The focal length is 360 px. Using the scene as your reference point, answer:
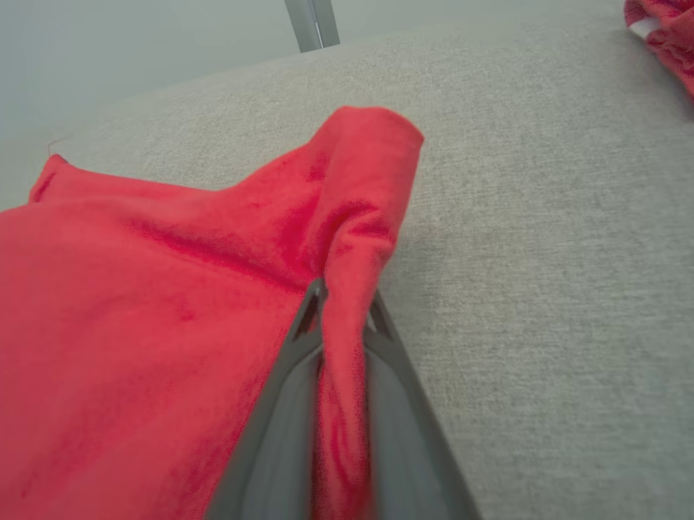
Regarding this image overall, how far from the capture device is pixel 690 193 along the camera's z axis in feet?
0.45

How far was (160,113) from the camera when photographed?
0.30 m

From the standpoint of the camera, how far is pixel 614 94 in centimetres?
18.2

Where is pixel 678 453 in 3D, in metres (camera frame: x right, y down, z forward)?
(0.087, 0.051, 0.094)

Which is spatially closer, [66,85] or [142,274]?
[142,274]

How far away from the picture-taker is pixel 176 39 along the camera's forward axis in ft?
2.03

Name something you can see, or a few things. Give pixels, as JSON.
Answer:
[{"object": "red cloth", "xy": [342, 289]}]

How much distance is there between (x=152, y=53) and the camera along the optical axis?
25.07 inches

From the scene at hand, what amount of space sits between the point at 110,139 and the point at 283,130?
0.17 meters

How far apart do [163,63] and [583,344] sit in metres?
0.79

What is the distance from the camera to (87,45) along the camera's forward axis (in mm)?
627

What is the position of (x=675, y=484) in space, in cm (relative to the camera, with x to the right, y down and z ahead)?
(8.4, 5.7, 9.1)

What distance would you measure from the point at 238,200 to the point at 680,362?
0.483ft

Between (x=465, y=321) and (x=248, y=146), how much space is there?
167 millimetres

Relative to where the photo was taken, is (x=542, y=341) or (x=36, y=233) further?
(x=36, y=233)

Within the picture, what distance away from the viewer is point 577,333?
0.382 feet

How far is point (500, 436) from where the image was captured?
0.345 ft

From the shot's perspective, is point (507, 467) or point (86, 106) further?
point (86, 106)
